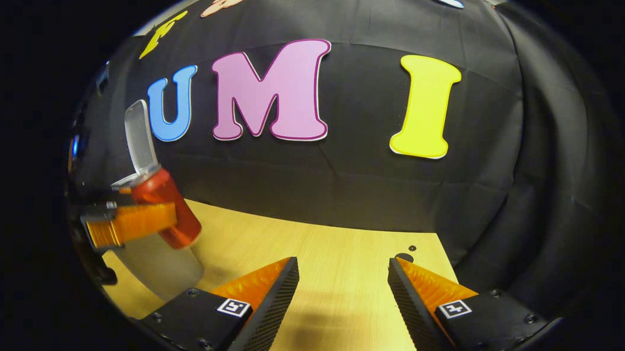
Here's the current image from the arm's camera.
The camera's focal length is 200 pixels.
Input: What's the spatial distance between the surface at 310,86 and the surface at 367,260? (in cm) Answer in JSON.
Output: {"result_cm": 52.8}
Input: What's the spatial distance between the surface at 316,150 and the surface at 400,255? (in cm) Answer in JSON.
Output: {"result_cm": 41.4}
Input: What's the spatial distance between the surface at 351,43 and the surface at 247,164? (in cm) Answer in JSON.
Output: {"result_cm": 47.5}
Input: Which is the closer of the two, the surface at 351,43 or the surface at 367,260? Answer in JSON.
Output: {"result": "surface at 351,43"}
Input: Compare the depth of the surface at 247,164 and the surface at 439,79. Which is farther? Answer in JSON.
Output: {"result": "surface at 247,164"}
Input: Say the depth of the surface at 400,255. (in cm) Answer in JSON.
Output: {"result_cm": 45.4}
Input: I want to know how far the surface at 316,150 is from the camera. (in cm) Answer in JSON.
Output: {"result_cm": 48.6}
